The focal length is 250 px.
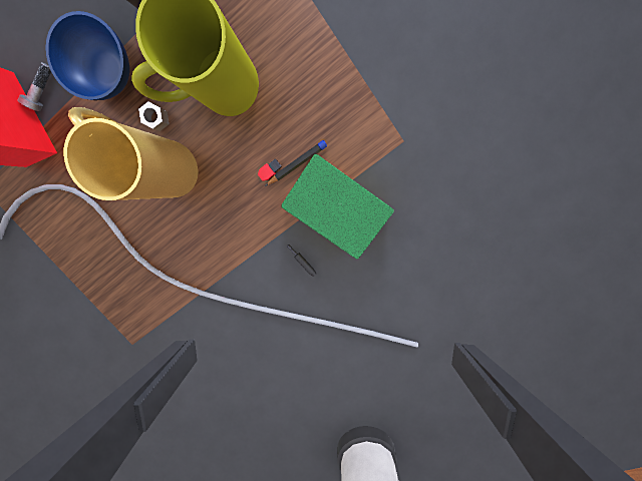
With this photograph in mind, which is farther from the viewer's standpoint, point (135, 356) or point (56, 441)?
point (135, 356)

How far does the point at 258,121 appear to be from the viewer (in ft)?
1.005

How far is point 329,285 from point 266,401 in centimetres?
21.3

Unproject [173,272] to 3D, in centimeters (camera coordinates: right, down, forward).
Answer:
(-20.5, 4.4, 34.8)

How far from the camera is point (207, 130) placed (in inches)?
12.22

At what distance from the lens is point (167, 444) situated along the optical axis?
1.337ft

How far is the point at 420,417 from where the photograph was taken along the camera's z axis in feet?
1.251

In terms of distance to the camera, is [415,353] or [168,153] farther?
[415,353]

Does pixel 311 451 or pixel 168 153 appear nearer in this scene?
pixel 168 153

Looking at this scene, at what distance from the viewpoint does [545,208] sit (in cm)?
31.5

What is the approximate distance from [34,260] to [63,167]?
0.467 feet

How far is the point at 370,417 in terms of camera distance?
1.261 ft

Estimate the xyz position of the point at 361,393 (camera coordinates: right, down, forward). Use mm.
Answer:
(61, 230, 377)

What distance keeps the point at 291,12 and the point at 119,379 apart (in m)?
0.556

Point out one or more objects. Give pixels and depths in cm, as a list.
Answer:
- USB stick (269, 169): 30.9 cm
- pencil (298, 162): 30.6 cm
- nut (147, 114): 30.3 cm
- plug (303, 262): 33.0 cm
- mug (190, 52): 26.8 cm
- sponge (336, 206): 28.5 cm

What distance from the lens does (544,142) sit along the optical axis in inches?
11.83

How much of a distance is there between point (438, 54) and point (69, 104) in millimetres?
448

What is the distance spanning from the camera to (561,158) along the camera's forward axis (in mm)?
303
